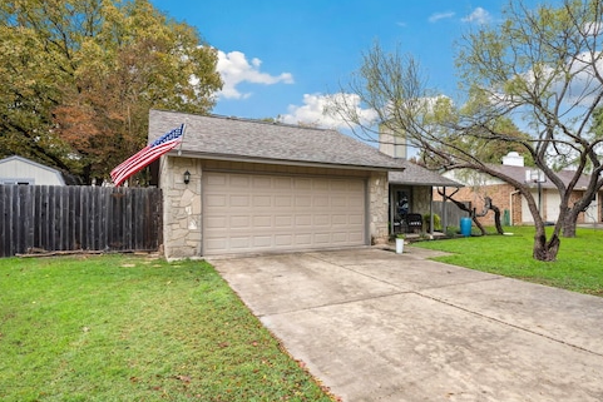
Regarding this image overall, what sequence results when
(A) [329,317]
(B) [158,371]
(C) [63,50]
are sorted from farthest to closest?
(C) [63,50], (A) [329,317], (B) [158,371]

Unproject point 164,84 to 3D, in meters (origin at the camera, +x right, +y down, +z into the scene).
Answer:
(-6.56, -5.70, 17.93)

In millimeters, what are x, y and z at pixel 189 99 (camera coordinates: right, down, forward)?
(-5914, -5490, 19756)

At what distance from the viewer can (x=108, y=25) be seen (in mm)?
18685

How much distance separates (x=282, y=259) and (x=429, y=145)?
182 inches

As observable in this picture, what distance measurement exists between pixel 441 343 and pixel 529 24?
767cm

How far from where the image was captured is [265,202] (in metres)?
9.61

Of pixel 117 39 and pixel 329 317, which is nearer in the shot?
pixel 329 317

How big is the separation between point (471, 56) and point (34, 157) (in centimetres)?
2036

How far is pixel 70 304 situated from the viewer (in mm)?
5159

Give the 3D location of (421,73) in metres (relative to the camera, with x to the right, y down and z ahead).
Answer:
(3.15, -3.34, 9.06)

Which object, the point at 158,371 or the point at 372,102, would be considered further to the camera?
the point at 372,102

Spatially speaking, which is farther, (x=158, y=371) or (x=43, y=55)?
(x=43, y=55)

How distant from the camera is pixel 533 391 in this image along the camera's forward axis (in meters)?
2.77

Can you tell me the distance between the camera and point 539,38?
759cm

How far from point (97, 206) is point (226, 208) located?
3289 mm

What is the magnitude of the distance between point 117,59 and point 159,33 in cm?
270

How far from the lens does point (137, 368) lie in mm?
3331

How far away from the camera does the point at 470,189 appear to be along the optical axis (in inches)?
826

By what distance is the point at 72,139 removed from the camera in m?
15.6

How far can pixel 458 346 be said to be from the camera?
3.64 metres

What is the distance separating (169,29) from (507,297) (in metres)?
20.4

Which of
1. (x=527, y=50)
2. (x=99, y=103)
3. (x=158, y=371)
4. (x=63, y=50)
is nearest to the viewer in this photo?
(x=158, y=371)
